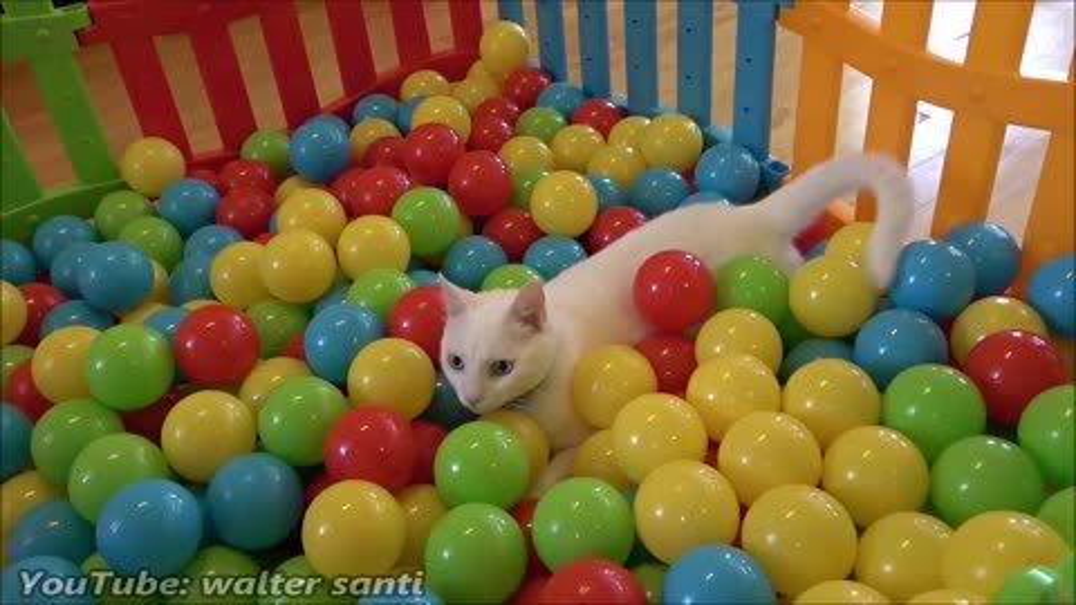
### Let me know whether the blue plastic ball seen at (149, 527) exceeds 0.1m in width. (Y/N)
N

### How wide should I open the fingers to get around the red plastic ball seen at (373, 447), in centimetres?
6.5

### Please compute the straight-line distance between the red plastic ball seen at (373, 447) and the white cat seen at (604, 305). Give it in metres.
0.227

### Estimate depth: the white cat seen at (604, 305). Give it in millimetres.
1172

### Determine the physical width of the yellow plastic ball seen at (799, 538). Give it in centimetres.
6.9

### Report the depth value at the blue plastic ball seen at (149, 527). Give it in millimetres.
991

